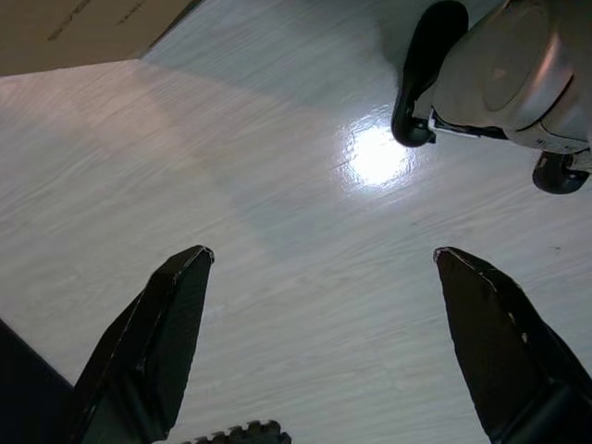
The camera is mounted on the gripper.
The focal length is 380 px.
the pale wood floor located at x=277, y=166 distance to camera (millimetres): 606
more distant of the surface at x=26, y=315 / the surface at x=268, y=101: surface at x=26, y=315
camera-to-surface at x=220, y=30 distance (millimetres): 523
